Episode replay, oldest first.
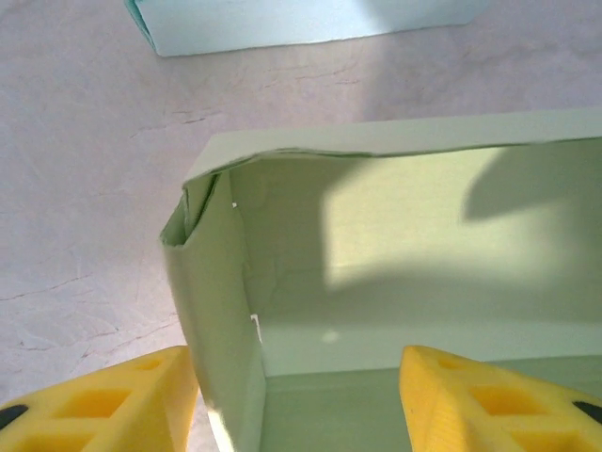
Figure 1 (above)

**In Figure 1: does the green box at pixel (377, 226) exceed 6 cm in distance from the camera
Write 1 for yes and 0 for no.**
1

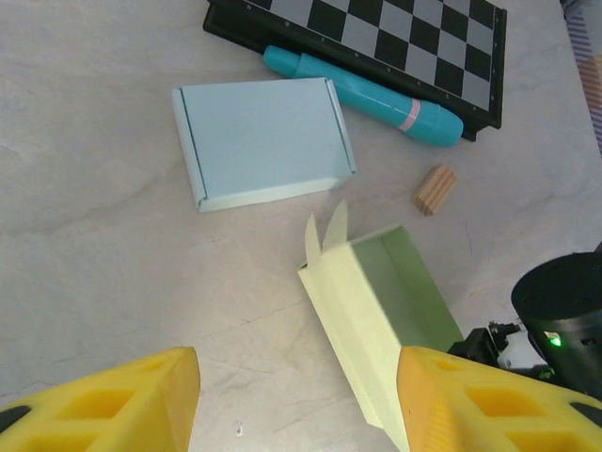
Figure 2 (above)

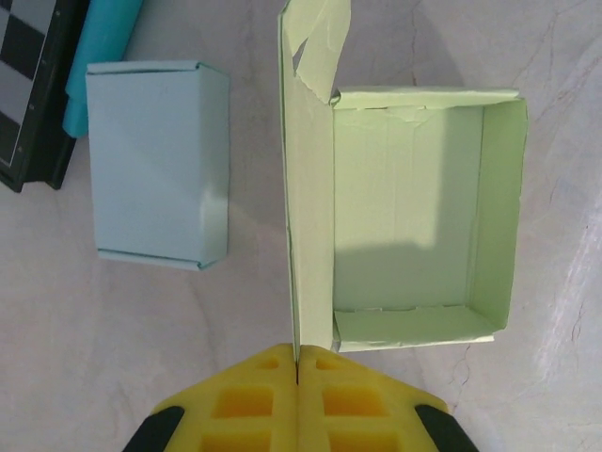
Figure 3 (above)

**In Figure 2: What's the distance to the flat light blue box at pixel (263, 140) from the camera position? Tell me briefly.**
Looks like 33.3 cm.

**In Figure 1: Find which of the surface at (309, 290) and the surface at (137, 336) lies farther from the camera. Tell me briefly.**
The farther one is the surface at (137, 336).

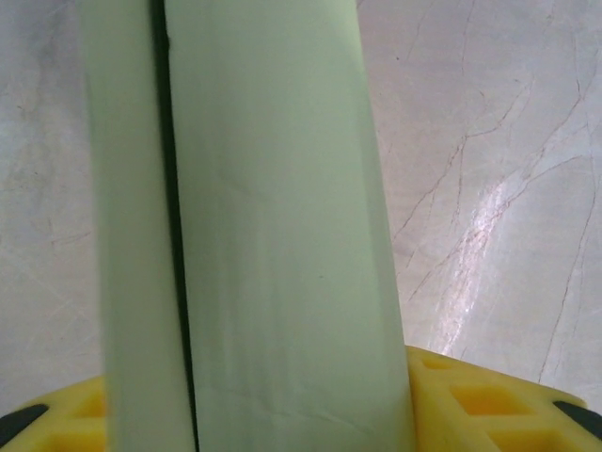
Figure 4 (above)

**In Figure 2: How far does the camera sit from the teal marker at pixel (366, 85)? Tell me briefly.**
That's 39.2 cm.

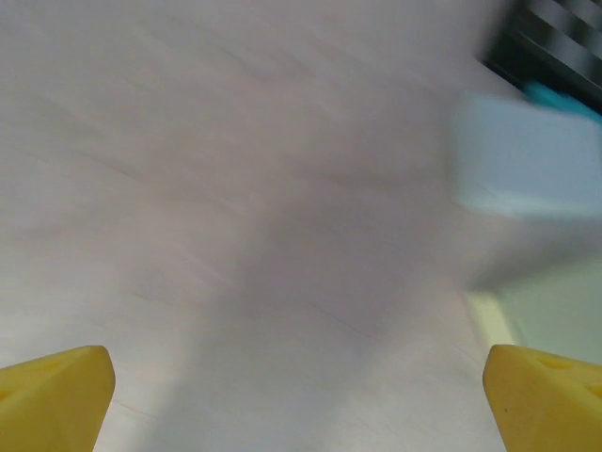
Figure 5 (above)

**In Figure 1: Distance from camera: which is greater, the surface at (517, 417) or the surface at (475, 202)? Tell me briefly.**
It's the surface at (475, 202).

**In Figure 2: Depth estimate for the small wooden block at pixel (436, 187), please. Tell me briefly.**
Approximately 42.3 cm.

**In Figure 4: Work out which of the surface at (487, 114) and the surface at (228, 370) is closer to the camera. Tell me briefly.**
Closer: the surface at (228, 370)

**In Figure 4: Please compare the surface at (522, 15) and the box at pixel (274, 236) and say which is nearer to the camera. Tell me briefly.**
The box at pixel (274, 236) is closest.

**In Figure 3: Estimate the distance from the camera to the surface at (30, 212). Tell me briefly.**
About 38.8 cm from the camera.

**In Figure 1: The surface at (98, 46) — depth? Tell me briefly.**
Maybe 15.4 cm.

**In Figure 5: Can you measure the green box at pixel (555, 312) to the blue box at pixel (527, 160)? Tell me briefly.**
15.2 cm or so.

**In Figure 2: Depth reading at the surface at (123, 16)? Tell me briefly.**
The depth is 35.5 cm.

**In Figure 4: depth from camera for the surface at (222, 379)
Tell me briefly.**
The camera is 5.8 cm from the surface at (222, 379).

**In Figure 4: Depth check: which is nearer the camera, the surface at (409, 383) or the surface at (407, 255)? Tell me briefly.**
It looks like the surface at (409, 383) is nearer.

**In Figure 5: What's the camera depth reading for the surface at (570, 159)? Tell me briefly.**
It's roughly 36.5 cm from the lens.

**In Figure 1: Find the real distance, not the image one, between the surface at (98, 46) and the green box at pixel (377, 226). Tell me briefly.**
roughly 13.7 cm

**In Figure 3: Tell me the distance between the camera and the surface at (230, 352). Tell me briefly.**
Maybe 34.0 cm.

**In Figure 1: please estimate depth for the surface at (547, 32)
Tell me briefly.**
The surface at (547, 32) sits about 18.8 cm away.

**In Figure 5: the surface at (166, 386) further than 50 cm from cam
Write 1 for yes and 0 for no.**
0

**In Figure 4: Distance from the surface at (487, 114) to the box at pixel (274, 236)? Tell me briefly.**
Just about 16.8 cm.

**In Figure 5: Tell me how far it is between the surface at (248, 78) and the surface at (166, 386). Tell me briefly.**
It's about 28.1 cm.

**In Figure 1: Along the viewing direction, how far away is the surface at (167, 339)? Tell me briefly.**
Approximately 16.1 cm.

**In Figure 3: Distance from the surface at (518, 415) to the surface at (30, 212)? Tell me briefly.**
That's roughly 48.8 cm.

